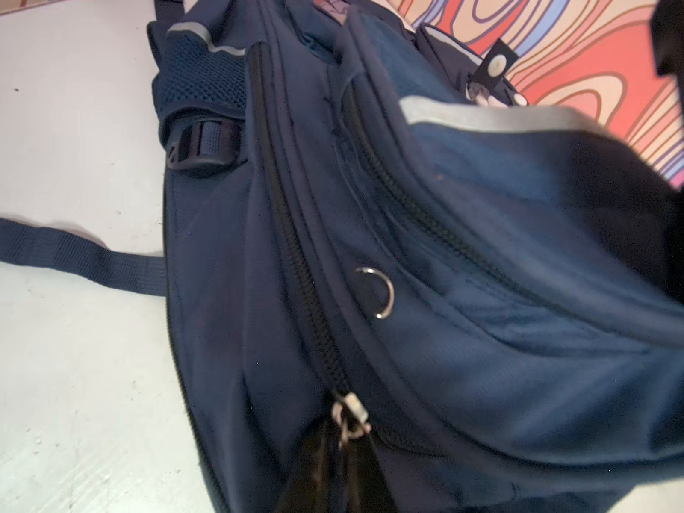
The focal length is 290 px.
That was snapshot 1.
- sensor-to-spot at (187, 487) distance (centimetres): 16.7
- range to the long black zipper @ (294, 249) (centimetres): 9.9
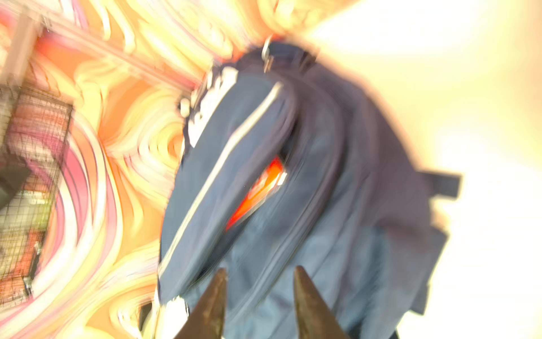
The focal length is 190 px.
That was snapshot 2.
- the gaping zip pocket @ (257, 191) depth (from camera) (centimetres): 17.0
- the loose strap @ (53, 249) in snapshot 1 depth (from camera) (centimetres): 17.4
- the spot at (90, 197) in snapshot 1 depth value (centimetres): 19.5
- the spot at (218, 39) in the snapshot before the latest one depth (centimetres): 17.5
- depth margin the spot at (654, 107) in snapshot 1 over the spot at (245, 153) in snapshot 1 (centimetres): 19.8
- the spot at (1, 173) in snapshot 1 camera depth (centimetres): 18.2
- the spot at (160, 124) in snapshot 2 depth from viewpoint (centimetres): 64.1
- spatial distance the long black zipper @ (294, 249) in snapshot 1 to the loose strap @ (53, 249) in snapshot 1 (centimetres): 17.9
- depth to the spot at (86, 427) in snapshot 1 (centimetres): 16.0
